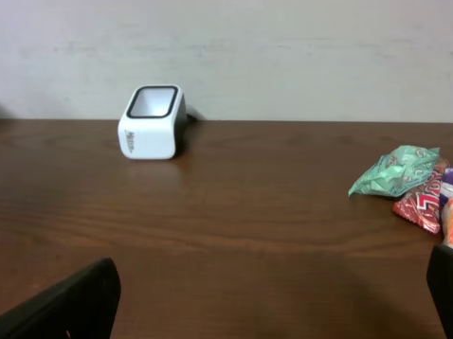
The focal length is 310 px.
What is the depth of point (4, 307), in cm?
27.2
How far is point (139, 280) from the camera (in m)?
0.295
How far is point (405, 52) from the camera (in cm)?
53.9
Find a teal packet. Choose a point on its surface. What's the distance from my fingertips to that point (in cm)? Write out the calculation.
Where the fingertips would meet: pixel (264, 280), depth: about 9.5 cm
Teal packet: pixel (402, 169), depth: about 37.2 cm
Ahead = object depth - fingertip depth = 37.2 - 9.5 = 27.7 cm
Right of the fingertips: about 16.6 cm
Down from the fingertips: about -3.2 cm
Straight-line distance = sqrt(ahead^2 + right^2 + down^2) = sqrt(27.7^2 + 16.6^2 + (-3.2)^2) = 32.5 cm
